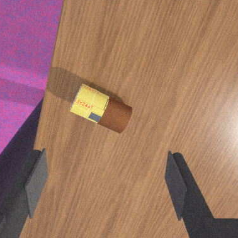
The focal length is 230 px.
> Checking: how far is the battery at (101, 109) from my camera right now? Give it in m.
About 0.242 m
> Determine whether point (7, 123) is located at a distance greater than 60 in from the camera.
No
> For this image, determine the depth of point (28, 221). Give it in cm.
About 34.4 cm
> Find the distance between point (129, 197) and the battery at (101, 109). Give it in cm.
About 15.5 cm
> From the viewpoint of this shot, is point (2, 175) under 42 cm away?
No
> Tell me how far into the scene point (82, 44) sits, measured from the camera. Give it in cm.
About 24.4 cm
